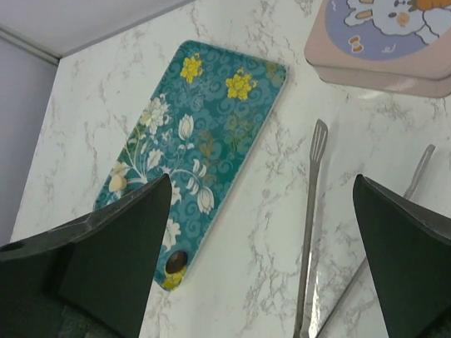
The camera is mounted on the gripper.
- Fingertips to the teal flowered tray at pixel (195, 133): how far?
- 16.6 in.
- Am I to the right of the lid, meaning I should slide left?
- No.
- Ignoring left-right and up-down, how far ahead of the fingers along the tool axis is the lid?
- 11.2 in.
